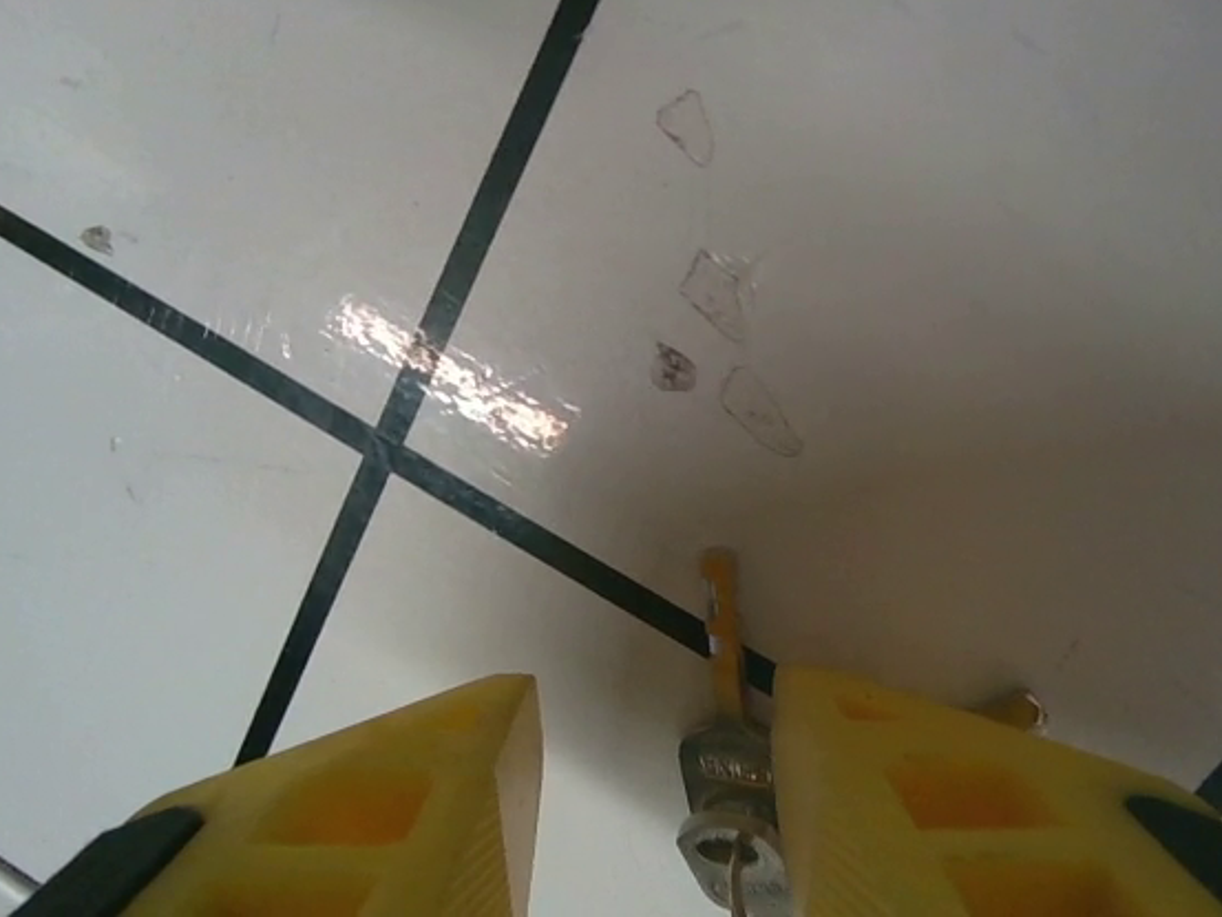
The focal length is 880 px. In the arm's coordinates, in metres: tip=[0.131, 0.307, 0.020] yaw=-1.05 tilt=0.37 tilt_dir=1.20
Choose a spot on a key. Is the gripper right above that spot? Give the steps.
Key: at (721, 752)
Going straight down, the gripper lands at: (674, 666)
Gap right in the picture ≈ 0.006 m
Gap up in the picture ≈ -0.009 m
Picture right, in the arm's axes = (cos(yaw), sin(yaw)) = (cos(-1.05), sin(-1.05)) = (0.498, -0.867)
Picture up, in the arm's axes = (-sin(yaw), cos(yaw)) = (0.867, 0.498)
Move = gap right · picture right + gap up · picture up = 0.006 · (0.498, -0.867) + (-0.009) · (0.867, 0.498) = (-0.005, -0.010) m
Goal = tip + move = (0.131, 0.307) + (-0.005, -0.010) = (0.126, 0.297) m
Length of the move = √((-0.005)² + (-0.010)²) = 0.011 m
Lined up (within 0.02 m)? 0.011 < 0.02, so yes
